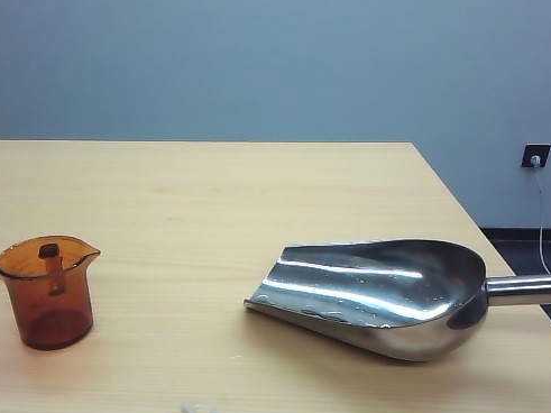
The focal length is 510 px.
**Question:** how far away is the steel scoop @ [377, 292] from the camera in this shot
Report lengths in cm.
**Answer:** around 38.0 cm

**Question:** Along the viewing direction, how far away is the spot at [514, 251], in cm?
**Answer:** around 209.5 cm

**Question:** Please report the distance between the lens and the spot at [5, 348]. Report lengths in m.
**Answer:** around 0.345 m

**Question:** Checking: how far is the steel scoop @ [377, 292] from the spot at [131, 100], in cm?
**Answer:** around 164.7 cm

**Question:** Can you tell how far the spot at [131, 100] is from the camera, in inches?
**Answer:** around 72.7 in

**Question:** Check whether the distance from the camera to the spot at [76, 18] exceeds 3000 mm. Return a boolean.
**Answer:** false

